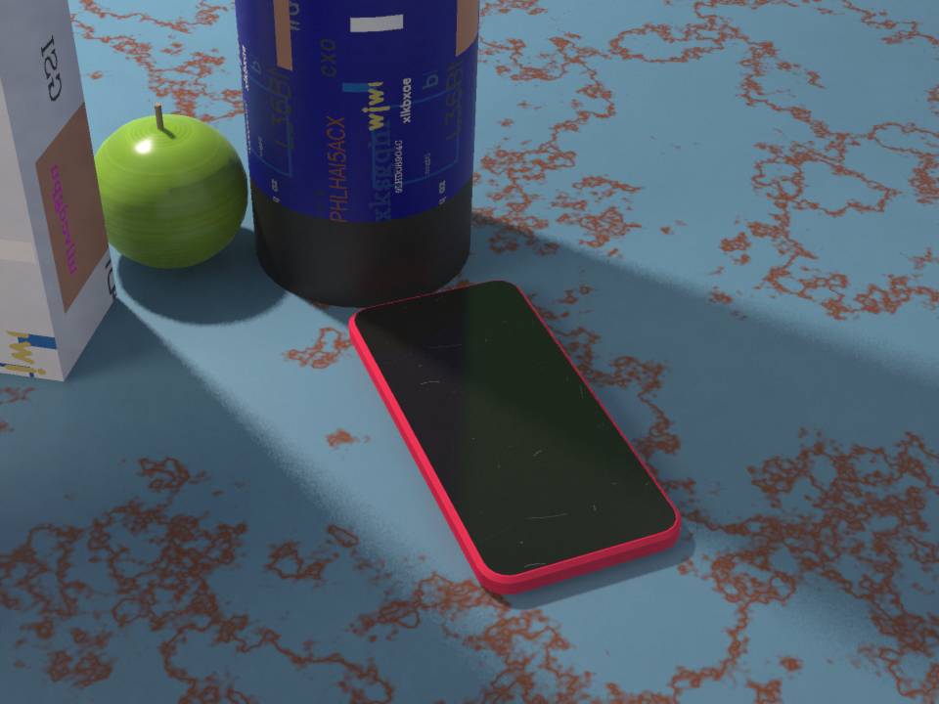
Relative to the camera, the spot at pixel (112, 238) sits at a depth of 0.52 m.
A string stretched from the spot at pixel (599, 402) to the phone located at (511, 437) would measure 0.04 m.
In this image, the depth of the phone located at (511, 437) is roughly 0.46 m.
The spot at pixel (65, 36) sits 0.45 m from the camera.
